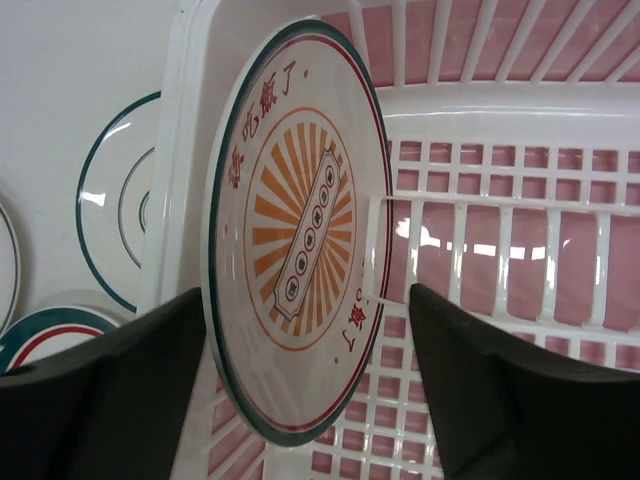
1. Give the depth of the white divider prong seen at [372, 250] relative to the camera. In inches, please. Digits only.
9.8
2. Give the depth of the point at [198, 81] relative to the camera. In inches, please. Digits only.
6.0
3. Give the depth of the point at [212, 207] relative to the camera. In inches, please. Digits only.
4.2
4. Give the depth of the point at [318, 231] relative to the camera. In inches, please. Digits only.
7.5
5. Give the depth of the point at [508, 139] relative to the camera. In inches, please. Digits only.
10.0
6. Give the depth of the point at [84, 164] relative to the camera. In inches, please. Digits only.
12.5
